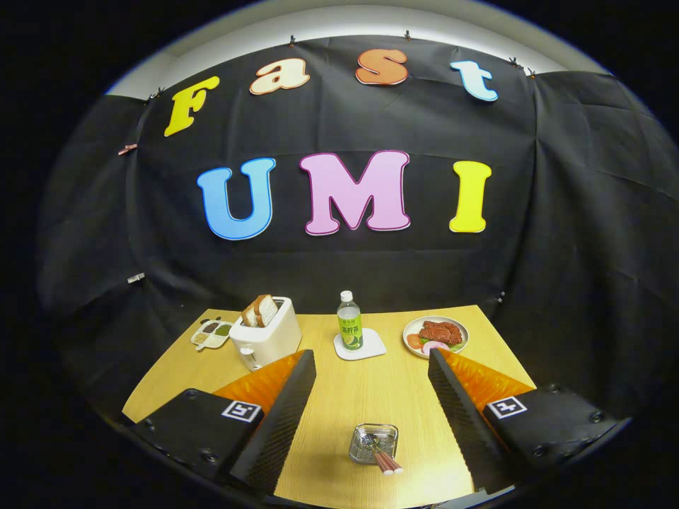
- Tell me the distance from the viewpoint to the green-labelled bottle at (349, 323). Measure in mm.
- approximately 569 millimeters
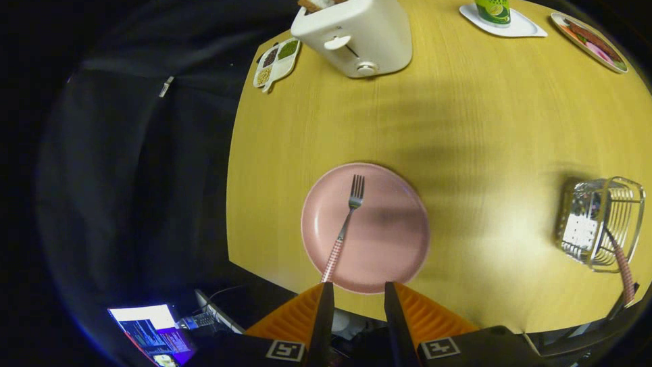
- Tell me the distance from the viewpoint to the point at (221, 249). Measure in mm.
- approximately 985 millimeters
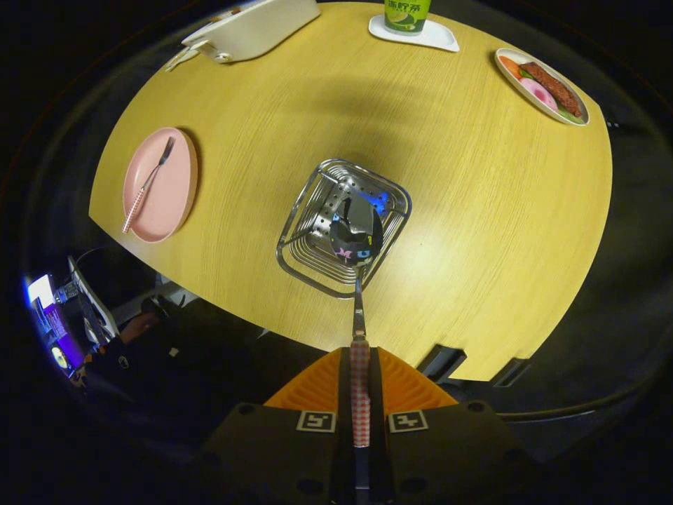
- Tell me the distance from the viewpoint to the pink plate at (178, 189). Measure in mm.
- approximately 281 millimeters
